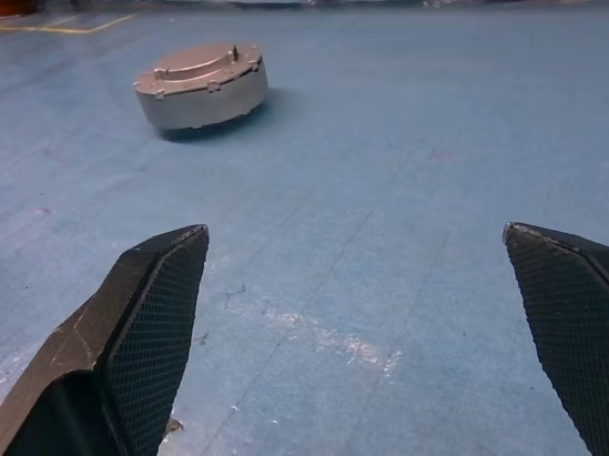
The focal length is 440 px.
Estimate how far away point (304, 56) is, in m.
0.44
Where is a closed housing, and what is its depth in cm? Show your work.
Location: (204, 107)
Opposite edges: (140, 100), (265, 71)
Apparent size = √((265 - 140)² + (100 - 71)²) = 128 px
Real size ≈ 9.6 cm
Depth = focal length × real size / apparent size = 440 × 9.6 / 128 = 33.0 cm
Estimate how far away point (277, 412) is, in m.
0.14
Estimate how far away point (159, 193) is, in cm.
26.7
